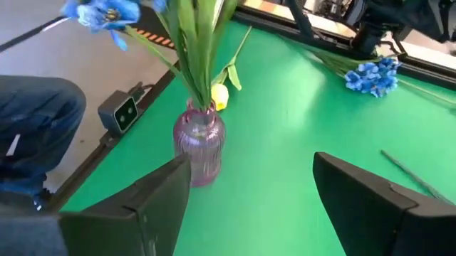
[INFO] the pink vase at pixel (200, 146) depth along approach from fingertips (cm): 13.5
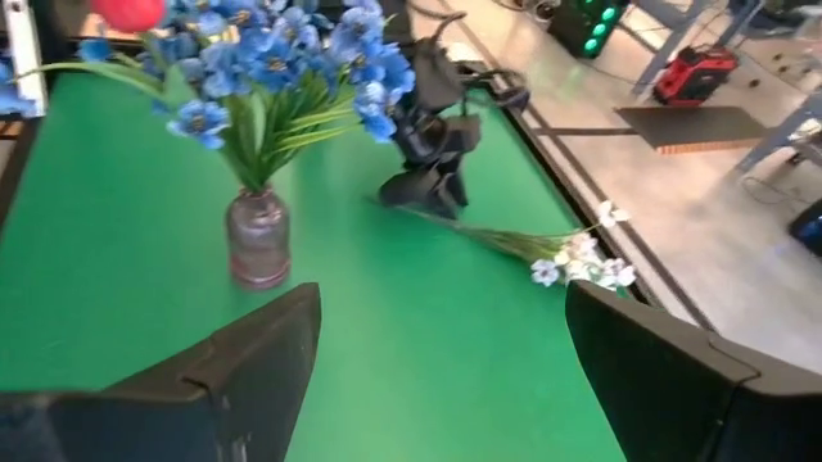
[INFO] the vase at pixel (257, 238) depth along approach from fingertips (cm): 26.8
